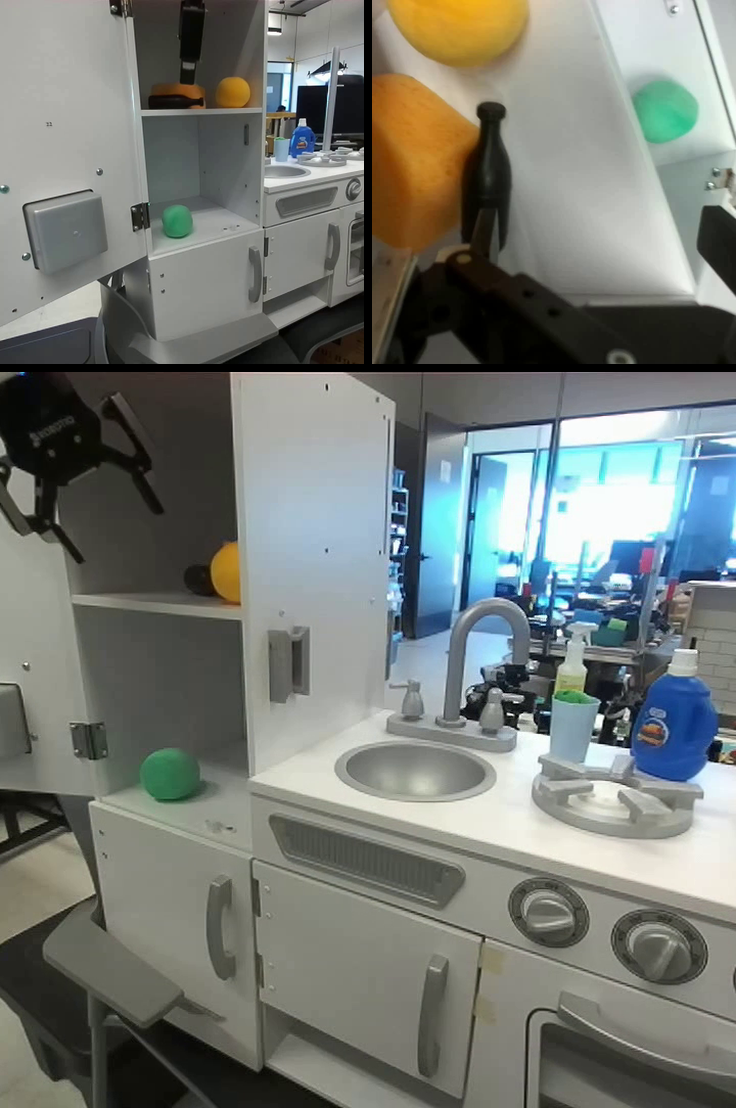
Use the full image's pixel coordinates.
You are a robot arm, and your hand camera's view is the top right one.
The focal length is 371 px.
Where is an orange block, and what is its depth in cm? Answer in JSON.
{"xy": [402, 156], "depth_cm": 21.5}
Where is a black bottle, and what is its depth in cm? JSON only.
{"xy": [488, 171], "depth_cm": 22.9}
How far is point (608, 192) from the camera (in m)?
0.219
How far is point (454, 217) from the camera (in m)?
0.259
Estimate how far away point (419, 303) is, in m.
0.110
